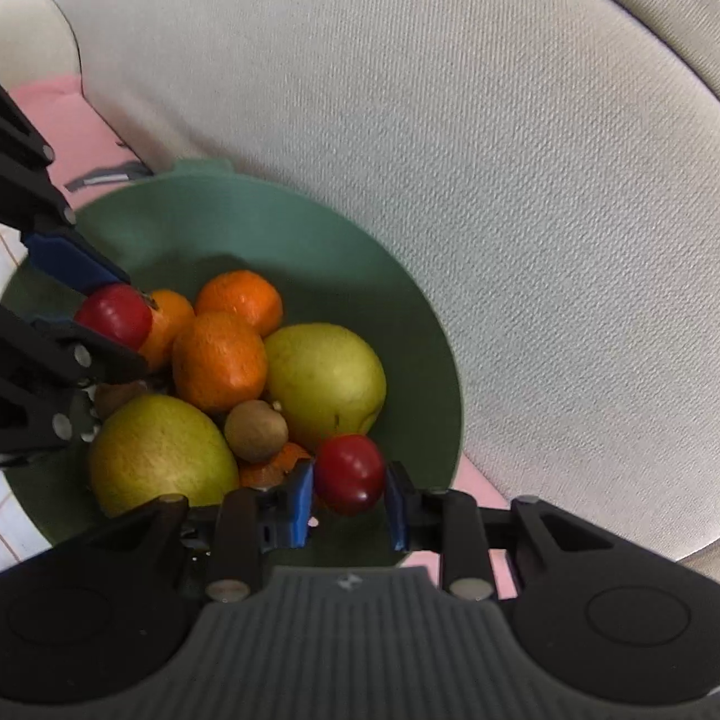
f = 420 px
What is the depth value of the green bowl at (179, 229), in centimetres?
19.3 centimetres
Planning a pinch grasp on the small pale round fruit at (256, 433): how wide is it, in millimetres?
25 millimetres
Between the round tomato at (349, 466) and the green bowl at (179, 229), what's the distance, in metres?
0.148 metres
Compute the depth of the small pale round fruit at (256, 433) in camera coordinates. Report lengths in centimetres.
15.7 centimetres
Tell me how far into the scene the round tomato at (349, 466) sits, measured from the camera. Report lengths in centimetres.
14.2 centimetres
